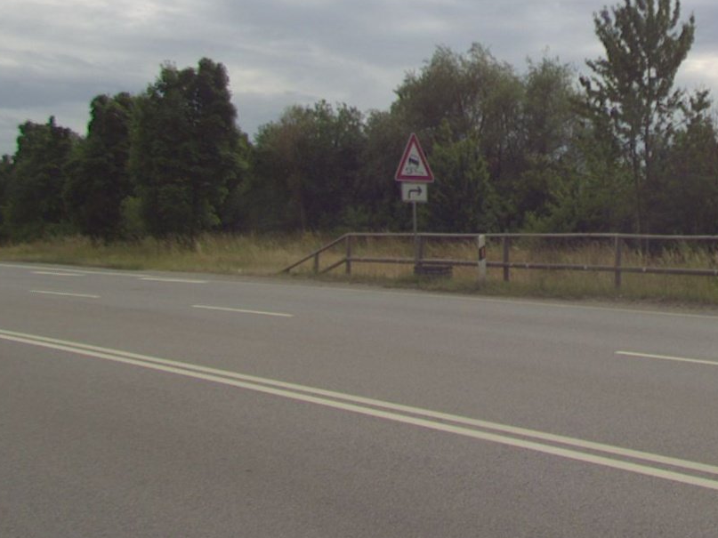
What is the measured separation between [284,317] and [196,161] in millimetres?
26276

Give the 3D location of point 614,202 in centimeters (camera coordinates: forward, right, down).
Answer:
(2816, 834, -210)

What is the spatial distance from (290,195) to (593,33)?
87.6 feet

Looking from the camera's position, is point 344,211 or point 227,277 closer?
point 227,277

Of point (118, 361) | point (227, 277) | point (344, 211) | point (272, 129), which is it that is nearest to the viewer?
point (118, 361)

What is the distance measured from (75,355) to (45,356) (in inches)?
13.0

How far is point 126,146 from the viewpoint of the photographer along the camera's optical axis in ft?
159

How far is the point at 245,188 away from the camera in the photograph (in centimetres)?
5492

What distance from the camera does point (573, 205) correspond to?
1242 inches

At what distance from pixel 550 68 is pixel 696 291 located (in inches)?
1236

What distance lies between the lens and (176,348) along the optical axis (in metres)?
11.2

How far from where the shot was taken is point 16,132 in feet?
223

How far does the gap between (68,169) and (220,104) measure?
1270 cm

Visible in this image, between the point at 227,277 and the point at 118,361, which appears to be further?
the point at 227,277

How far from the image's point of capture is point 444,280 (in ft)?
60.7

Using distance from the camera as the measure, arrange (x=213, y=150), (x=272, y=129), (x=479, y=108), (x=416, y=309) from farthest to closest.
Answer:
(x=272, y=129)
(x=479, y=108)
(x=213, y=150)
(x=416, y=309)

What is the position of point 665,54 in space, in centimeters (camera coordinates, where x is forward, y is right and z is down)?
(2556, 925, -632)

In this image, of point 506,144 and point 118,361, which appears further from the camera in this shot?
point 506,144

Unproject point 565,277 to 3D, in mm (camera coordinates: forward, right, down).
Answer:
(18026, 4264, 207)

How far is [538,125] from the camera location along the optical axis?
4243 cm

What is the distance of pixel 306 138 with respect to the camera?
4781 centimetres

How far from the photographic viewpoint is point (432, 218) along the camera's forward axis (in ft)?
124

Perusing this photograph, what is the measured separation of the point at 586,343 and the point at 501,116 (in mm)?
33450
